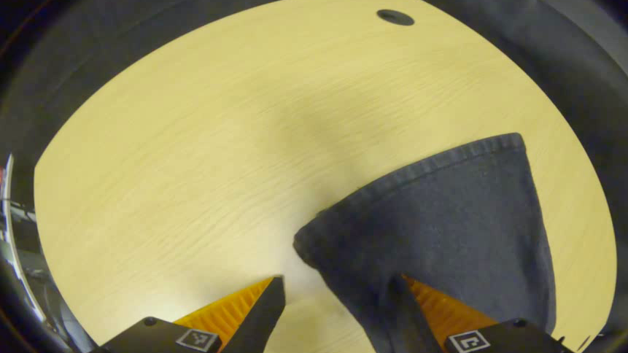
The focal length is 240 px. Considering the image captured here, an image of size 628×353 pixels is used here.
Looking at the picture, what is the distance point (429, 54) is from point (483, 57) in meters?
0.067

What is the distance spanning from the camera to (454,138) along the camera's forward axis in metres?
0.123

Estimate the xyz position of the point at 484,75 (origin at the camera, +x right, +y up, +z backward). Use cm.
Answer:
(13.8, 9.9, -13.9)

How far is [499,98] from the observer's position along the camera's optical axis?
0.132 meters

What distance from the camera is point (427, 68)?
139 mm

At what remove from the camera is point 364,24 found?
0.154 m

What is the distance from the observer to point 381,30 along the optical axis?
0.151 metres

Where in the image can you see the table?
(178, 138)

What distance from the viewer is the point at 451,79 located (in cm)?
13.6

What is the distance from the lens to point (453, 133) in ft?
0.406

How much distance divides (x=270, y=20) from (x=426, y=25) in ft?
0.461

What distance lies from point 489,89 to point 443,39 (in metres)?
0.068

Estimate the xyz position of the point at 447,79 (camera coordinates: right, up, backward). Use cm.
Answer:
(9.4, 8.2, -13.6)

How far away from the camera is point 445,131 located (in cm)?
12.4

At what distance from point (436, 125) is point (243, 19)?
191 millimetres
